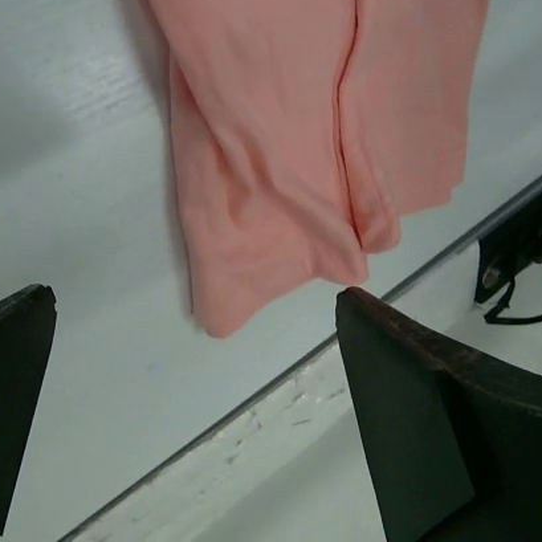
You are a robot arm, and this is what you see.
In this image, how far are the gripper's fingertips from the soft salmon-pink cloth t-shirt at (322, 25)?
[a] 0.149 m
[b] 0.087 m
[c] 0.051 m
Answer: a
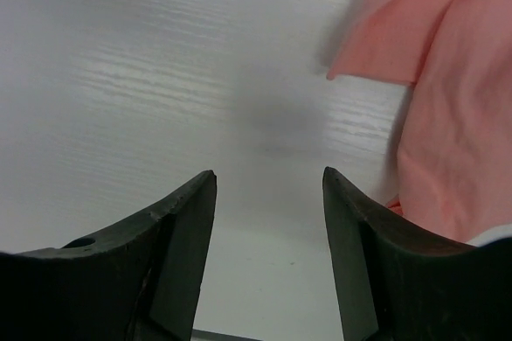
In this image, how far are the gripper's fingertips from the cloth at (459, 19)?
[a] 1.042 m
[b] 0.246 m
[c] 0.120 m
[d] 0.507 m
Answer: c
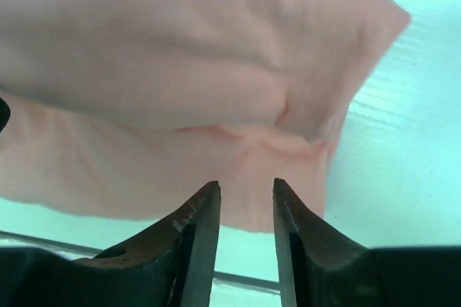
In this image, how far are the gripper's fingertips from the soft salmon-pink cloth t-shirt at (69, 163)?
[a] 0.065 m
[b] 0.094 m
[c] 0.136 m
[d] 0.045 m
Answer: c
